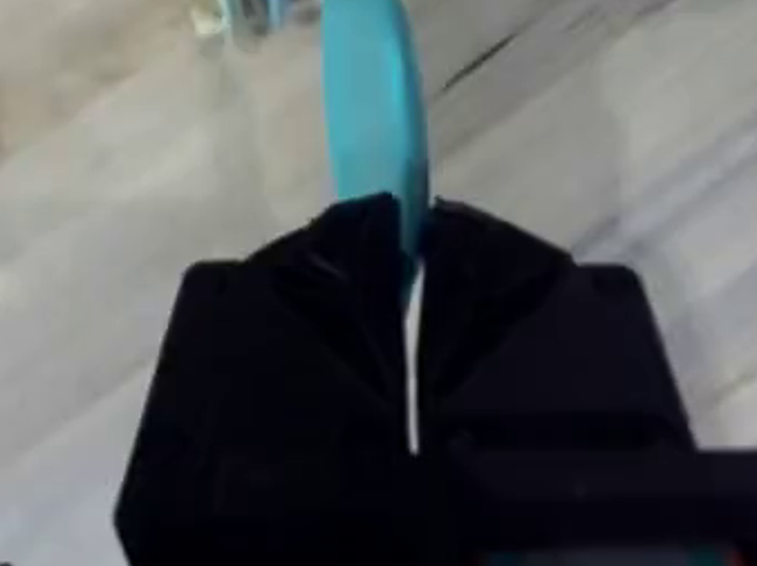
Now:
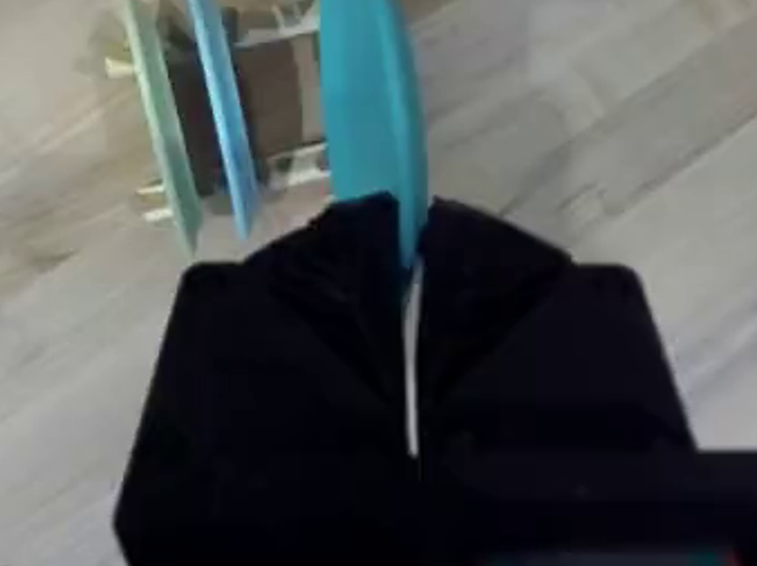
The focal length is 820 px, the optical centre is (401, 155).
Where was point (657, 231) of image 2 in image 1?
[658, 53]
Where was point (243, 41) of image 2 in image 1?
out of view
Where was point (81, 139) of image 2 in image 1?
out of view
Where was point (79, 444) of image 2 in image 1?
[143, 236]
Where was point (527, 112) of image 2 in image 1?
out of view
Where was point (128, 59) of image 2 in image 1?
out of view
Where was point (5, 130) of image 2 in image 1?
out of view
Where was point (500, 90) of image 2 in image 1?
out of view
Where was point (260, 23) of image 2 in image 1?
out of view
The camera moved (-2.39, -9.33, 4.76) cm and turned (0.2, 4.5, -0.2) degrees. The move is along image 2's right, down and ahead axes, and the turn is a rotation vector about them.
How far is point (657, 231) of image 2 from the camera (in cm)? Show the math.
Same point in image 1: (658, 53)
Lens distortion: small
Corrected for the turn = (658, 53) rotated by (-0.2, -4.5, 0.2) degrees = (589, 59)
Shift in y = 59 − 231 = -172 px
Pixels from centre = 59 − 155 = -96 px
Depth = (focal length × move down − pixels from centre × move ahead) ÷ shift = (820 × (-9.33) − (-96) × 4.76) ÷ (-172) = (-7650.6 − (-456.96)) ÷ (-172) = -7193.64 ÷ (-172) = 41.8 cm
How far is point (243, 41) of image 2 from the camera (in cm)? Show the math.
Same point in image 1: out of view, so can't triangulate
Estimated depth ≈ 38.2 cm
